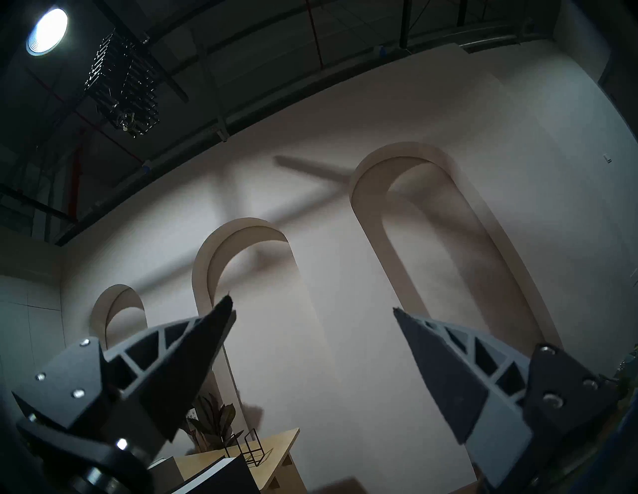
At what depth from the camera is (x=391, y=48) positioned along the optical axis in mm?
1928

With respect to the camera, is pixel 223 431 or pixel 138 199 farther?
pixel 138 199

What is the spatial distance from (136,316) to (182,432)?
3.580 ft

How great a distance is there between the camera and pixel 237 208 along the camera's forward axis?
183.1cm

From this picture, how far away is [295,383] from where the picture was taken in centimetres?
157.2

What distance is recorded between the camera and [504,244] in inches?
56.24

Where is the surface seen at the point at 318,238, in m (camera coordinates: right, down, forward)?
(0.016, -0.059, 1.625)

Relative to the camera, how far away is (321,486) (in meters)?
1.346

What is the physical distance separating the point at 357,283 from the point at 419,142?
1103 millimetres

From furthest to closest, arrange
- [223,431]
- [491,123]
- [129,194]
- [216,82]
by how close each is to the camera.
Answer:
[216,82], [129,194], [491,123], [223,431]

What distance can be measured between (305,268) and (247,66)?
3247mm

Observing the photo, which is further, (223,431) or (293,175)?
(293,175)

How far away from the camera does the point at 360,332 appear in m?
1.407

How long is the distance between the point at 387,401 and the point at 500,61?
3195 mm

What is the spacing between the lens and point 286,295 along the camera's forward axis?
68.73 inches

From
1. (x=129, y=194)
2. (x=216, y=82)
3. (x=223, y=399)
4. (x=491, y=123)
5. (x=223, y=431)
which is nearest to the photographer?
(x=223, y=431)

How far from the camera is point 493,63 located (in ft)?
6.398

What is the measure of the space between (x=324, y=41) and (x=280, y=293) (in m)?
3.660

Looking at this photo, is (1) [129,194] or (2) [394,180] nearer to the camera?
(2) [394,180]

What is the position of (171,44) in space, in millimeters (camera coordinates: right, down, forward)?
(-1837, -2591, 2526)

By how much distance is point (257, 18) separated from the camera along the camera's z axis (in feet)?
8.566

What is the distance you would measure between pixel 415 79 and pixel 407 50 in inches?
15.16

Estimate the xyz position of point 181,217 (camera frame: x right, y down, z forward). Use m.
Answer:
(-1.100, -0.239, 1.921)
